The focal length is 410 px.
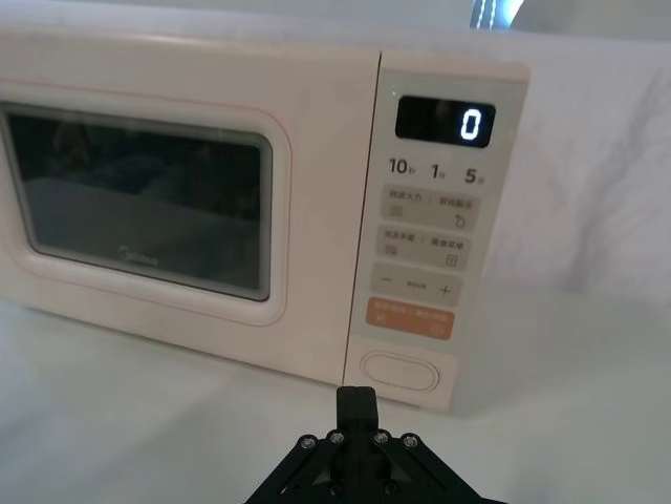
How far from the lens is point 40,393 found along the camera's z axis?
30.5 cm

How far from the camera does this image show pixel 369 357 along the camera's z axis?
0.303 meters

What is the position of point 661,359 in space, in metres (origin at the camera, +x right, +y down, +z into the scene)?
(0.331, 0.106, 0.414)

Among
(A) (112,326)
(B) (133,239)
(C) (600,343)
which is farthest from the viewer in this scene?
(C) (600,343)

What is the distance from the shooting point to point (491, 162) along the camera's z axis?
0.232 m

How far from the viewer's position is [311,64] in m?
0.234

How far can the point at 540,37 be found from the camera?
50.5 centimetres

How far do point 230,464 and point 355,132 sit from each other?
224mm

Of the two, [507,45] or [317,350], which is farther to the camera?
[507,45]

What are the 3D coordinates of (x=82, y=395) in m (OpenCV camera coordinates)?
(-0.189, 0.105, 0.306)

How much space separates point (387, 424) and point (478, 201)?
178 millimetres

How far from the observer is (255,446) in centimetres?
28.0

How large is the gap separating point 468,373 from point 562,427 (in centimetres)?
8.2

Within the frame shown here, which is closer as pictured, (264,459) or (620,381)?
(264,459)

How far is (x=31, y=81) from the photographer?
28.1cm

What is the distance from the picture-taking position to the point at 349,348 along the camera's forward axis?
30.5cm

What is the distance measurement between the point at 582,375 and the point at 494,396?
4.05 inches

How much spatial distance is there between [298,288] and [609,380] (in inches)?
12.08

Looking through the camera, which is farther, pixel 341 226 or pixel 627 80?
pixel 627 80

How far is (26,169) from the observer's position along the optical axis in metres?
0.323

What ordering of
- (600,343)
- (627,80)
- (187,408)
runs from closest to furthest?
(187,408) < (600,343) < (627,80)

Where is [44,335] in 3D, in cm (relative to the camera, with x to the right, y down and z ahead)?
(-25.8, 7.2, 36.3)

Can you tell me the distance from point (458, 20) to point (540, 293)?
38.6 centimetres
